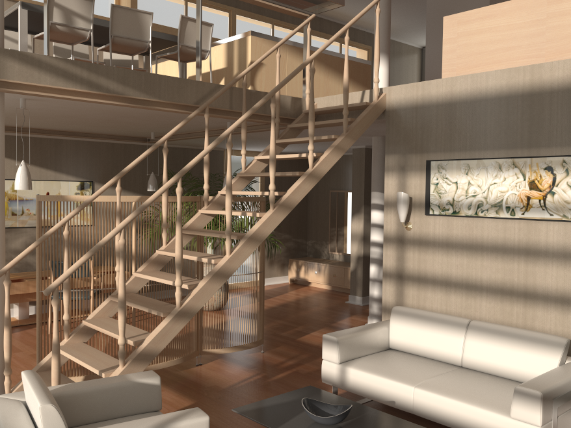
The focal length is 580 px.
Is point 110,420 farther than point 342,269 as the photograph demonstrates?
No

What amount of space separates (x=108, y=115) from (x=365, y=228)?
417cm

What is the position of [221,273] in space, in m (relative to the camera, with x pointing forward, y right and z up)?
(4.25, -0.47, -0.44)

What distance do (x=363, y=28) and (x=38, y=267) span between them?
9.12 m

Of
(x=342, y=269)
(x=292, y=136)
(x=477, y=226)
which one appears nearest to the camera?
(x=477, y=226)

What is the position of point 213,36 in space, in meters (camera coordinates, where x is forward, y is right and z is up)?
(9.50, -1.18, 2.91)

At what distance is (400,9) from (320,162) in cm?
688

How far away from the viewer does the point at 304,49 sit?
623 centimetres

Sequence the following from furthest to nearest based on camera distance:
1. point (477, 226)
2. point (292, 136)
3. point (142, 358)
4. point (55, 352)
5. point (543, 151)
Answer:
point (292, 136) > point (477, 226) > point (543, 151) > point (142, 358) > point (55, 352)

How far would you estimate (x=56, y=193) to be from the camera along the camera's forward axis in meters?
7.93

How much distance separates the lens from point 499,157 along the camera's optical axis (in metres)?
4.58

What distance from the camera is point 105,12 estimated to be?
864 cm

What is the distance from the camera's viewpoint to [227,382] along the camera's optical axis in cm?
511

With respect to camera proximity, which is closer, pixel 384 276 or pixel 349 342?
pixel 349 342

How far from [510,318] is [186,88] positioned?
11.1 feet

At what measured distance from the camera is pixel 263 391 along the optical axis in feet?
16.0

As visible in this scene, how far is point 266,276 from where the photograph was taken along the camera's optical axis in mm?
10463

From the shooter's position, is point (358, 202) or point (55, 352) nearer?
point (55, 352)

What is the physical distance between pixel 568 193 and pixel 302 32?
760 centimetres

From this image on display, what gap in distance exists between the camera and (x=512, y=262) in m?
4.51

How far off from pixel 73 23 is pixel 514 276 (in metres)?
4.52

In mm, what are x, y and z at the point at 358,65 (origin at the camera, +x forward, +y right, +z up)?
(8237, 1040, 2125)

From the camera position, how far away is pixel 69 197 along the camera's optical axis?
472 centimetres
